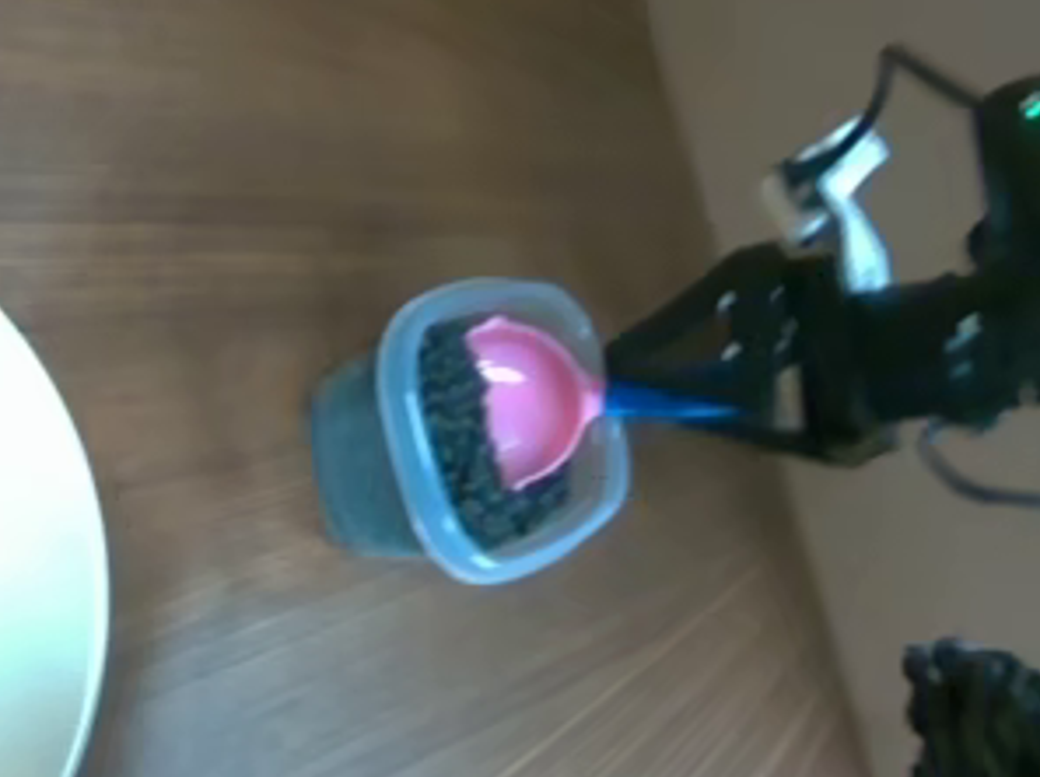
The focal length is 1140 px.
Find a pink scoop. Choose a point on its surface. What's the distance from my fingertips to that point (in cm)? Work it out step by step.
Where the fingertips would meet: pixel (414, 697), depth: about 9.5 cm
Pink scoop: pixel (544, 393), depth: about 51.0 cm
Ahead = object depth - fingertip depth = 51.0 - 9.5 = 41.5 cm
Right of the fingertips: about 5.4 cm
Down from the fingertips: about 1.0 cm
Total distance = sqrt(ahead^2 + right^2 + down^2) = sqrt(41.5^2 + 5.4^2 + 1.0^2) = 41.9 cm
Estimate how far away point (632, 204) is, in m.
0.80
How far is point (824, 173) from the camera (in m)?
0.48
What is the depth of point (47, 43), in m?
0.43
